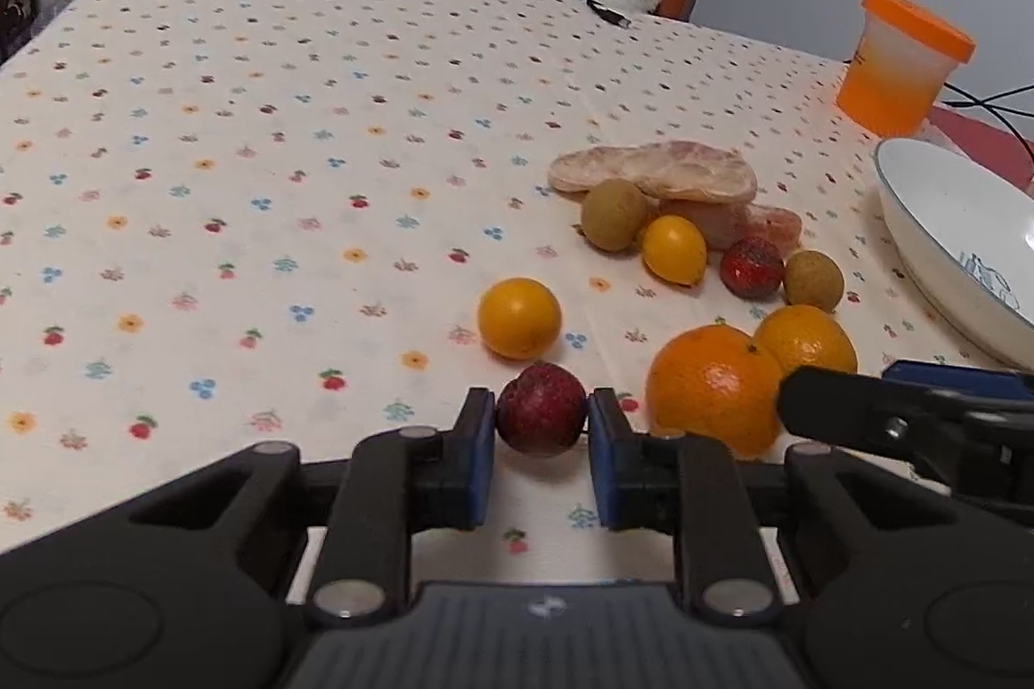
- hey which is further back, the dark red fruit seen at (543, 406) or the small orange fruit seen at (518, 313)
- Probably the small orange fruit.
